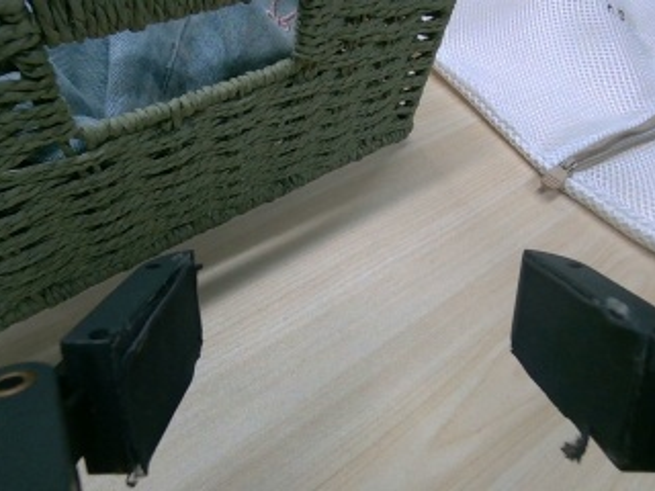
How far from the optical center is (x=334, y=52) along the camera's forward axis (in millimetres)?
178

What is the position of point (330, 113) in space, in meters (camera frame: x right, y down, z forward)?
(0.001, -0.061, 0.206)

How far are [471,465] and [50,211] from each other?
0.179 m

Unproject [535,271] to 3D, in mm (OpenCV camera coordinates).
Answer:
(42, 5, 91)

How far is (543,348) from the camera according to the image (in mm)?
90

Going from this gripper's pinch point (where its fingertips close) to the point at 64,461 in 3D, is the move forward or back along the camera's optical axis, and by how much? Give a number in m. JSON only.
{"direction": "back", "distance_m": 0.065}

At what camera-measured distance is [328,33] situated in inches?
6.57

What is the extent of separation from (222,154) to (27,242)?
0.076m

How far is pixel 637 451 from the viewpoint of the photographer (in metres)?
0.070

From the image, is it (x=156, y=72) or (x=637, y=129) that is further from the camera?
(x=637, y=129)

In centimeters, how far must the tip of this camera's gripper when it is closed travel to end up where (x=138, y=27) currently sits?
9.0

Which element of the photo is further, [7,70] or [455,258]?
[455,258]

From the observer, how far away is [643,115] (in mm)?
297

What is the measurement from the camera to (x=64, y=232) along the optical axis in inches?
6.23

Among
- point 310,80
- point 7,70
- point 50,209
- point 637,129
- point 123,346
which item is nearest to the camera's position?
point 123,346

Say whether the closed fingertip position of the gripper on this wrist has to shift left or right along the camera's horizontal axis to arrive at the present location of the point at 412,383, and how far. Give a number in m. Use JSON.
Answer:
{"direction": "right", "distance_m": 0.027}

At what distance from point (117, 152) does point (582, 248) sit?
230 mm

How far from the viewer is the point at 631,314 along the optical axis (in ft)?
0.233

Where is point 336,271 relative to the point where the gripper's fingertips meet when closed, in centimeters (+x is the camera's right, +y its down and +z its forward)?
(-0.4, 0.4, 9.5)

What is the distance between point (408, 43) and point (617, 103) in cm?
18.6

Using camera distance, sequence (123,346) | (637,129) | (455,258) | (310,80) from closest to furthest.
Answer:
(123,346), (310,80), (455,258), (637,129)

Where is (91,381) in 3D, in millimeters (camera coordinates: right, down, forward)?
(-34, 20, 64)

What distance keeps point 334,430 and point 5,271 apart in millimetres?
132

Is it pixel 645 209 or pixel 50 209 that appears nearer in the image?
pixel 50 209

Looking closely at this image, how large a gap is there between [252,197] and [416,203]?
88mm

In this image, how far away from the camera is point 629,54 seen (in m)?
0.319

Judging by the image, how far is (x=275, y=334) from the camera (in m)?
0.188
